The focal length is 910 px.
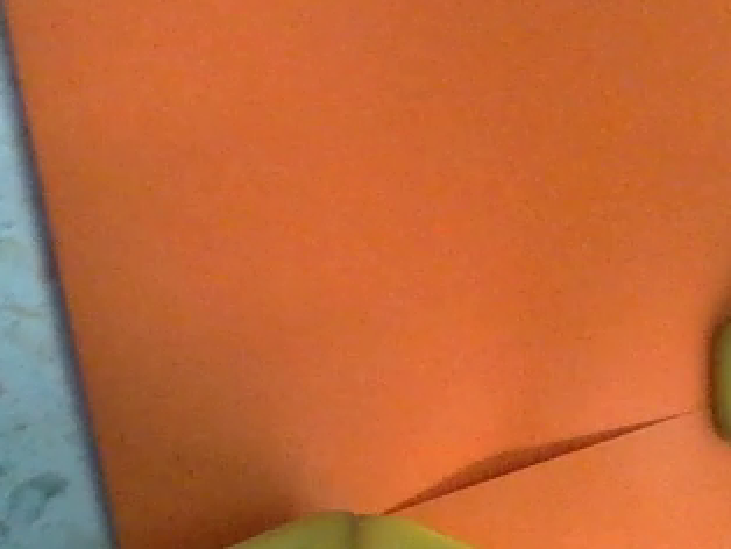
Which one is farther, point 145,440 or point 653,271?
point 653,271

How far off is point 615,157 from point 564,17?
1.9 cm

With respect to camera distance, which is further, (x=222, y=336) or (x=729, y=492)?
(x=729, y=492)

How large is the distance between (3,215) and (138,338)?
0.68 inches

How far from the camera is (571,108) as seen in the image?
0.117 m

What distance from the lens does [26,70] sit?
86 mm

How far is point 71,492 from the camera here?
0.279ft

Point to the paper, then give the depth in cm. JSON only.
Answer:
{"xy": [387, 75], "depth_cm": 10.5}

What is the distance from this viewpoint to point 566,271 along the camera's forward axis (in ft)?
0.375

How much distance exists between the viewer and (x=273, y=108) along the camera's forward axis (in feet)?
0.320

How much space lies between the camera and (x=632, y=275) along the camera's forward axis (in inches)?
4.67

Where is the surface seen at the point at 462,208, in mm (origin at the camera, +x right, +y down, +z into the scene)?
(11, -8, 108)

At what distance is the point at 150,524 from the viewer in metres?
0.088

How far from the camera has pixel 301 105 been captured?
9.9 centimetres

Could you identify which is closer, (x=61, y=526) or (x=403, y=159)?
(x=61, y=526)

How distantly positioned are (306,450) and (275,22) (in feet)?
0.152

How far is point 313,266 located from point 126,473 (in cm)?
2.9

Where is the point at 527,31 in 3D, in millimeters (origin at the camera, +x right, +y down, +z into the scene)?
(20, -31, 115)
